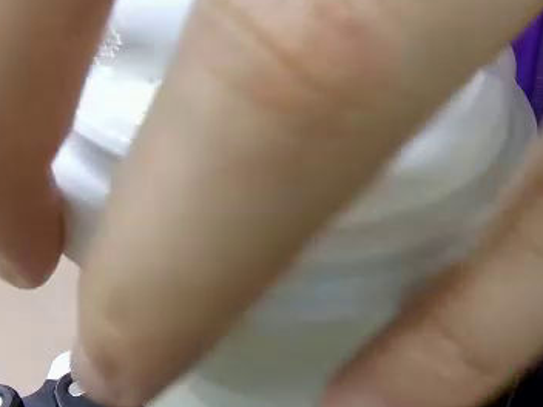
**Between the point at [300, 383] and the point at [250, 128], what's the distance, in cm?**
6.1 cm

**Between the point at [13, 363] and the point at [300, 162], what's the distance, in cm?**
32.2 cm

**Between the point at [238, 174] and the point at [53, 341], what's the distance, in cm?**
31.9 cm

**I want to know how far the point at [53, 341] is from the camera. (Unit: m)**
0.326 m

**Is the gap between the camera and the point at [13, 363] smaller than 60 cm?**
Yes

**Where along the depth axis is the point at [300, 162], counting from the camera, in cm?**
4.9 cm

